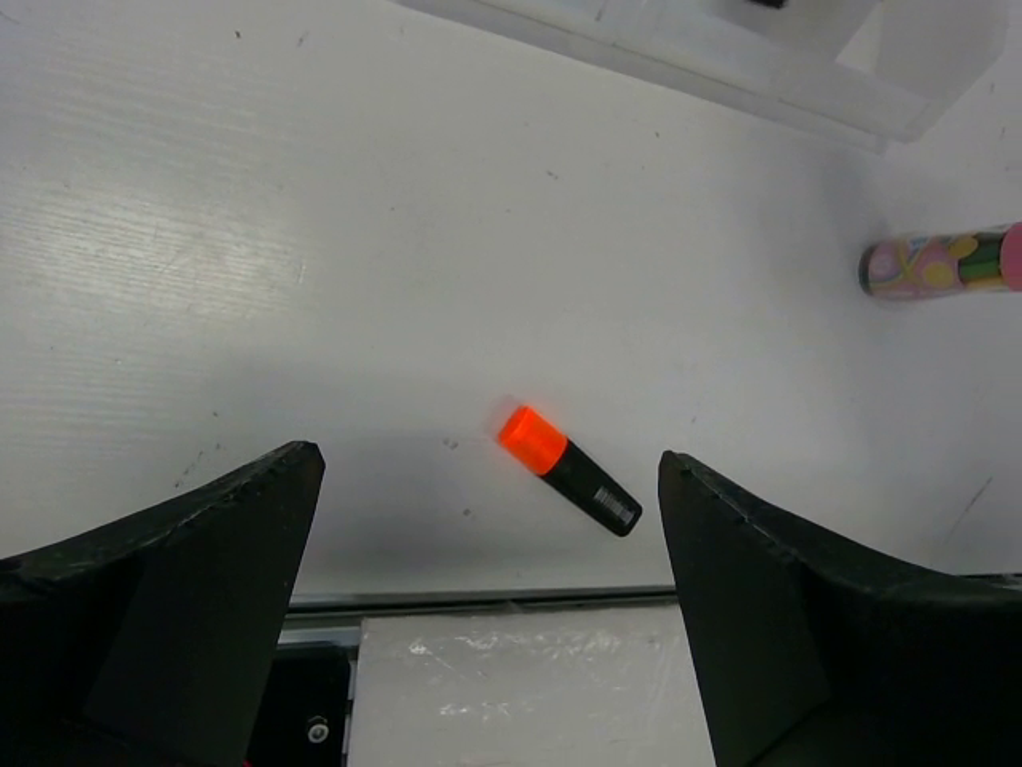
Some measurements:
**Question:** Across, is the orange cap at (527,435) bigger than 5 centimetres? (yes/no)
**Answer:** No

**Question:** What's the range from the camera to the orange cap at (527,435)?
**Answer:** ~34.4 centimetres

